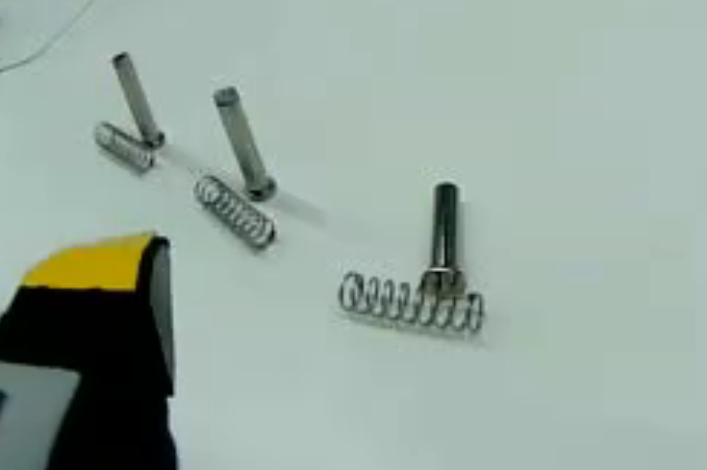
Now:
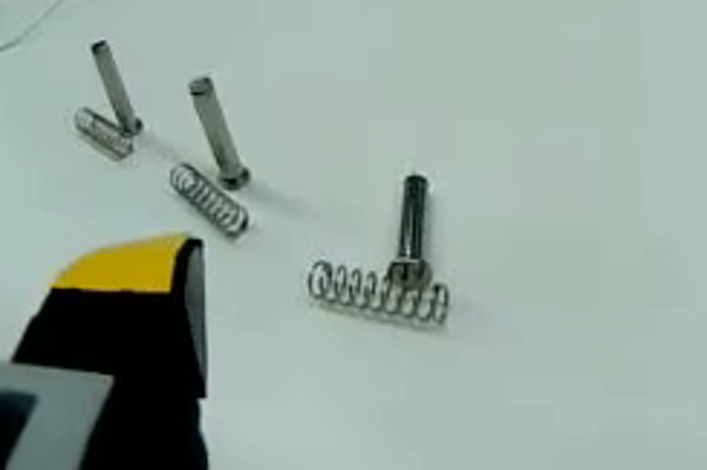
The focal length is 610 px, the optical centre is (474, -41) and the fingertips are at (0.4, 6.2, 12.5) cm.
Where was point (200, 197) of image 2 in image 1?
[226, 210]
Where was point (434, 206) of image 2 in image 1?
[466, 214]
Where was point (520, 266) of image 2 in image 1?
[552, 272]
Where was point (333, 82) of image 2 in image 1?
[357, 90]
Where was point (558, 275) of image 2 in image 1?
[590, 280]
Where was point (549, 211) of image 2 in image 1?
[579, 216]
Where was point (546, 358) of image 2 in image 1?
[580, 365]
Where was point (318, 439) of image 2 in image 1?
[350, 453]
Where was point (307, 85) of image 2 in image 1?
[331, 94]
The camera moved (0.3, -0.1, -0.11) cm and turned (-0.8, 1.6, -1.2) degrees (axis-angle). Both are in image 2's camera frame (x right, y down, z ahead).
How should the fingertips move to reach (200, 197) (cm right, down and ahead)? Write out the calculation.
Match in image 1: (226, 210)
Lens distortion: too large to triangulate
Depth ≈ 25.0 cm
Right of the camera ≈ -12.9 cm
Down from the camera ≈ 11.2 cm
Offset = (right, down, depth) − fingertips = (-12.9, 11.2, 25.0) − (0.4, 6.2, 12.5) = (-13.3, 5.0, 12.5) cm
Would the fingertips close on that exact spot? no
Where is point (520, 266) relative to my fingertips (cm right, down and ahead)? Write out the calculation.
Match in image 1: (552, 272)
Lens distortion: too large to triangulate
Depth ≈ 21.5 cm
Right of the camera ≈ 1.8 cm
Down from the camera ≈ 11.9 cm
Offset = (right, down, depth) − fingertips = (1.8, 11.9, 21.5) − (0.4, 6.2, 12.5) = (1.4, 5.7, 9.0) cm
Would the fingertips close on that exact spot? no
